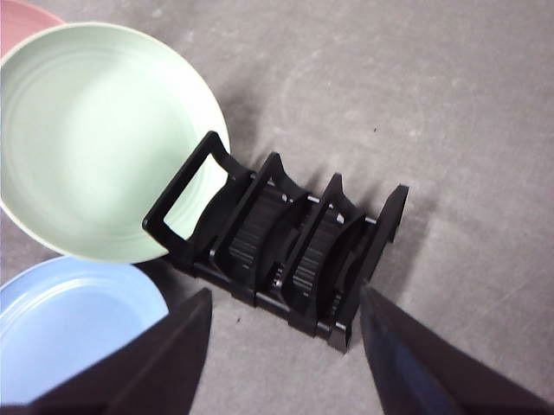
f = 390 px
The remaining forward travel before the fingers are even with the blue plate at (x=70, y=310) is 19.1 cm.
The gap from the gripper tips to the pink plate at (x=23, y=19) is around 43.0 cm.
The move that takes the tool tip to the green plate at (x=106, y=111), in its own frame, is 15.3 cm to the left, 2.6 cm up and 24.0 cm forward.
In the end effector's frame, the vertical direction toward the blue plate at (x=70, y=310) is down.
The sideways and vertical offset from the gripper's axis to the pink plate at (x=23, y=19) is 26.0 cm to the left and 10.6 cm up.
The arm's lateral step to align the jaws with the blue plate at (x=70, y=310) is 19.2 cm to the left.
